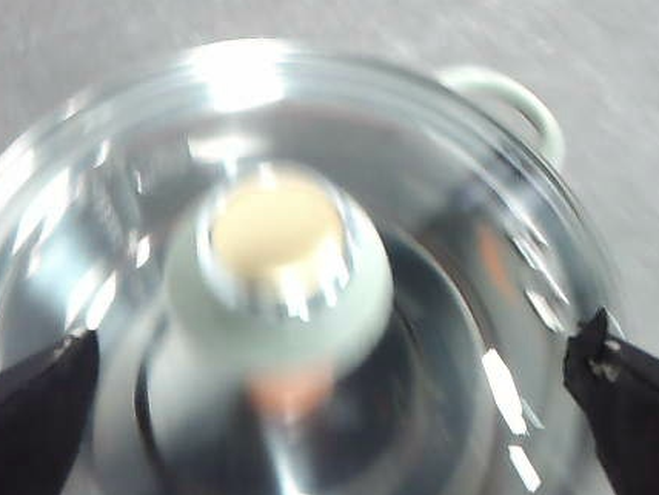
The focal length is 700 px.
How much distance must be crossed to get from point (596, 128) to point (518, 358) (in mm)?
240

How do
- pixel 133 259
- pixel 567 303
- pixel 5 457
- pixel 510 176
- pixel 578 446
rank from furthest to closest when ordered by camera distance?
1. pixel 133 259
2. pixel 510 176
3. pixel 567 303
4. pixel 578 446
5. pixel 5 457

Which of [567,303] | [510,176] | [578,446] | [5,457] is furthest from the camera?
[510,176]

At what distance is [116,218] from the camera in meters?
0.29

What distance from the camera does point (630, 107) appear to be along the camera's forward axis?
47.7 cm

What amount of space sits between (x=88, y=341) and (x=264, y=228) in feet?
0.28

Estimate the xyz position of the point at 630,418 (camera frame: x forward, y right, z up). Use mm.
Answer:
(112, 47, -27)

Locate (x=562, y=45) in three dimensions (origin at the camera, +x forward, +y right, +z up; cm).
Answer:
(50.2, 17.0, 14.7)

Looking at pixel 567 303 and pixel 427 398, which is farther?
pixel 427 398

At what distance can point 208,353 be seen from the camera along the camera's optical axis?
0.21m

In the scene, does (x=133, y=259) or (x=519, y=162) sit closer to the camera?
(x=519, y=162)

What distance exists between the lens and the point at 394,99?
11.94 inches

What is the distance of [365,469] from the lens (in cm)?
30.3

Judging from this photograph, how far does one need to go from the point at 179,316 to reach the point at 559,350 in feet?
0.46

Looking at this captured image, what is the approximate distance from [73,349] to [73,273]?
0.591 feet

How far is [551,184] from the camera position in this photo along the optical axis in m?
0.29

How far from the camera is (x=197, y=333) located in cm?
21.0

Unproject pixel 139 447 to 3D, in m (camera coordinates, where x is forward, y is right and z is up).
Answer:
(0.297, -0.079, -0.083)

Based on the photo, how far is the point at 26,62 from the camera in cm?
47.3

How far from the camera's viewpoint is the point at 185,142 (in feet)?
0.95

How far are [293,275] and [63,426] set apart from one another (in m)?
0.09

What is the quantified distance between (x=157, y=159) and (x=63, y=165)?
0.04 m

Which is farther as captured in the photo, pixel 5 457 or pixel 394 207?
pixel 394 207
